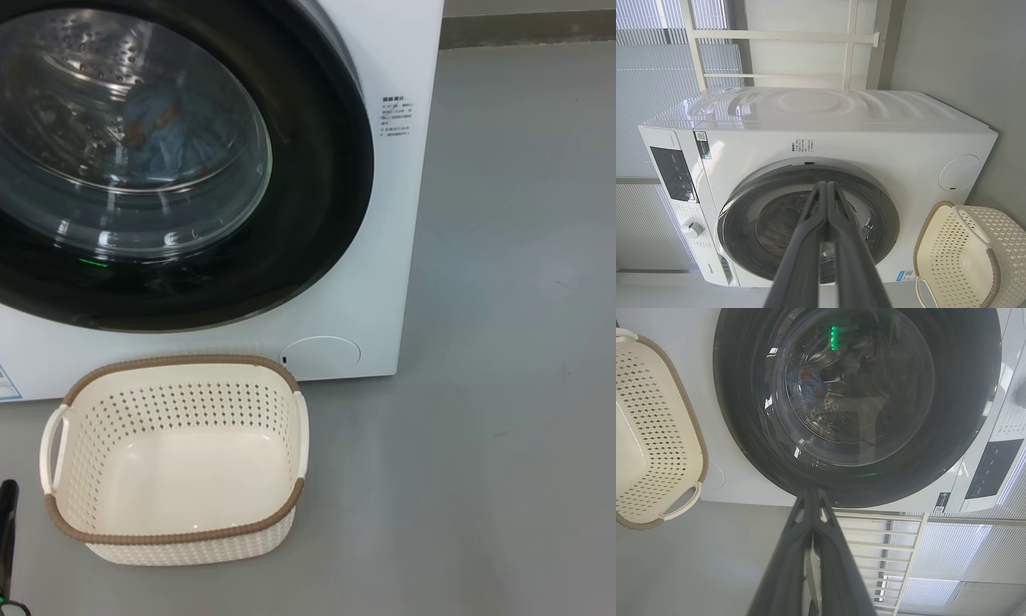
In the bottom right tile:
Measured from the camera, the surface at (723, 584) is 75 cm away.
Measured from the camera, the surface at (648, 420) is 41 cm away.
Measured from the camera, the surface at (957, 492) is 47 cm away.
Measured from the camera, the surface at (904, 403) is 40 cm away.
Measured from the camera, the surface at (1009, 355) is 31 cm away.
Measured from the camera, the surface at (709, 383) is 40 cm away.
